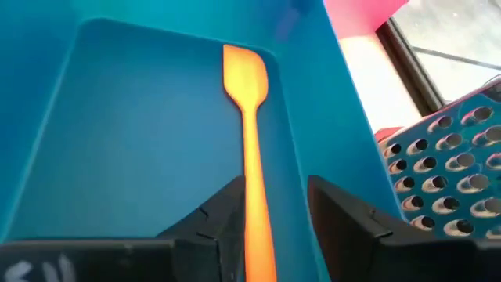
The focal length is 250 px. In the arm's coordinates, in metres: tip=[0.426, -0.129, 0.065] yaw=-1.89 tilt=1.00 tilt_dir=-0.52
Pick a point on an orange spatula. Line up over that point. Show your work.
Orange spatula: pixel (249, 141)
Going straight down, the gripper lands at: (239, 225)
Gap right in the picture ≈ 0.004 m
Gap up in the picture ≈ 0.059 m
Picture right, in the arm's axes = (cos(yaw), sin(yaw)) = (cos(-1.89), sin(-1.89)) = (-0.314, -0.949)
Picture up, in the arm's axes = (-sin(yaw), cos(yaw)) = (0.949, -0.314)
Move = gap right × picture right + gap up × picture up = 0.004 × (-0.314, -0.949) + 0.059 × (0.949, -0.314) = (0.055, -0.022) m
Target = tip + move = (0.426, -0.129) + (0.055, -0.022) = (0.481, -0.151) m
Length of the move = √(0.055² + (-0.022)²) = 0.059 m
Lined up already (within 0.02 m)? 0.059 ≥ 0.02, so no
